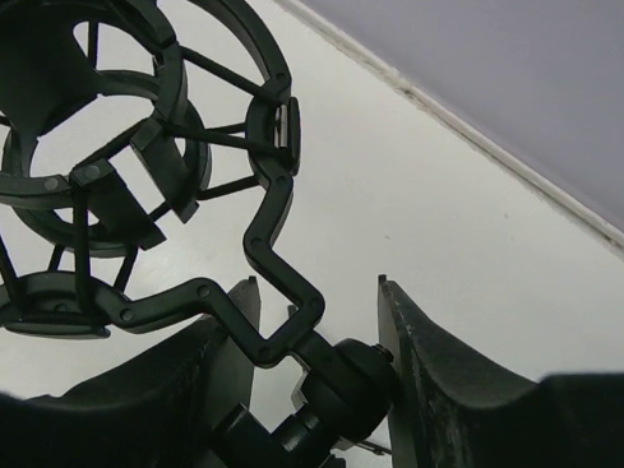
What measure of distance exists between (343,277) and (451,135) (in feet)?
0.583

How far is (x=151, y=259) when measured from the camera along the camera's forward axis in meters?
0.446

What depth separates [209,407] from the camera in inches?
3.52

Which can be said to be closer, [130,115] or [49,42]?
[49,42]

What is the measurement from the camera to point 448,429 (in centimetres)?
5.1

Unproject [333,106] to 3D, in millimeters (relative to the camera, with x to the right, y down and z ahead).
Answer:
(22, -127, 496)

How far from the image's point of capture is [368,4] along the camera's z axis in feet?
1.568

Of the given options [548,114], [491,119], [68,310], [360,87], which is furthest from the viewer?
[360,87]

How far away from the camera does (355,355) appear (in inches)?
4.13

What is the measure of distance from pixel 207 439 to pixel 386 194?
388 mm

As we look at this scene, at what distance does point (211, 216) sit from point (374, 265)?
0.503 ft

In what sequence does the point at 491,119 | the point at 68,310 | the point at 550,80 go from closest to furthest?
1. the point at 68,310
2. the point at 550,80
3. the point at 491,119

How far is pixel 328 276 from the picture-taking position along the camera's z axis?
43.5cm

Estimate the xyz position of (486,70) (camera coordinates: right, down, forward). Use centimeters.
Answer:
(15.5, -14.4, 43.1)

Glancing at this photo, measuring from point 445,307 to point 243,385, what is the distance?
332mm

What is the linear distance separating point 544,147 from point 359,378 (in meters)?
0.416

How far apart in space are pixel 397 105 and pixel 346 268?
178 millimetres

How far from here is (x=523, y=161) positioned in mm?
469

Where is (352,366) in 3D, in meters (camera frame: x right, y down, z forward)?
(0.009, 0.027, 0.104)

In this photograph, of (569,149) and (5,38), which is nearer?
(5,38)

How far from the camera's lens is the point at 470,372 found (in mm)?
78

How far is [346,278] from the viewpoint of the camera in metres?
0.434

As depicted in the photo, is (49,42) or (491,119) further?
(491,119)
